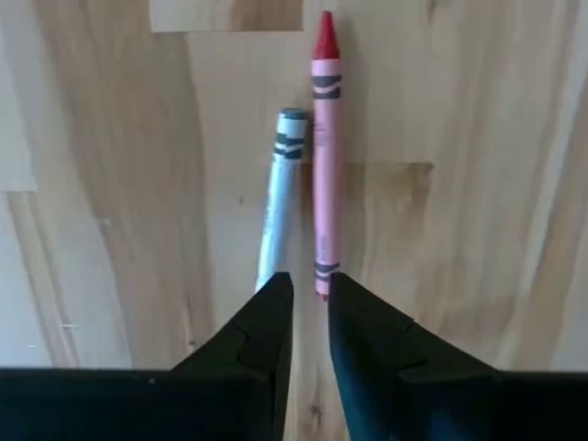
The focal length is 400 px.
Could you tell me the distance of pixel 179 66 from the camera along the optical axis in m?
0.117

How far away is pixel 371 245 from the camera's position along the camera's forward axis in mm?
142

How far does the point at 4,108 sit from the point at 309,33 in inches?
3.78

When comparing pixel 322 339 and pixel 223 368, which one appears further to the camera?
pixel 322 339

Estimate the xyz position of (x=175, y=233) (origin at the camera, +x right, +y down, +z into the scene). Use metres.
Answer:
(-0.041, 0.004, 0.136)

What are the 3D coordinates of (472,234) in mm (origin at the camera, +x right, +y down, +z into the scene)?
(63, 5, 142)

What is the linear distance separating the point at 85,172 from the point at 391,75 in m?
0.102

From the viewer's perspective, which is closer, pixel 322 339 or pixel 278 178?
pixel 278 178

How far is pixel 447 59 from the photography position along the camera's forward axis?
12.0 centimetres

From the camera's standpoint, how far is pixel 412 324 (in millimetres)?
75

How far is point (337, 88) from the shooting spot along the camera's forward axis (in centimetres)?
11.7

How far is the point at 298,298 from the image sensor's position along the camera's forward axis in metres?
0.148

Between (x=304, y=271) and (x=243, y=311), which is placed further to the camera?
(x=304, y=271)

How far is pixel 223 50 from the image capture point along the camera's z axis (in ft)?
0.380

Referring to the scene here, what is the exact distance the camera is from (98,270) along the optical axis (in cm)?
14.0

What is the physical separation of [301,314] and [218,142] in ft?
0.231

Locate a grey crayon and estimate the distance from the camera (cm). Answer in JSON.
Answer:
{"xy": [279, 195], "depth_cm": 12.8}

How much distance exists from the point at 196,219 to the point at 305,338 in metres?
0.063

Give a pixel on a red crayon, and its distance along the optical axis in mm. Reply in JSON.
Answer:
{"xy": [322, 146], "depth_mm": 122}
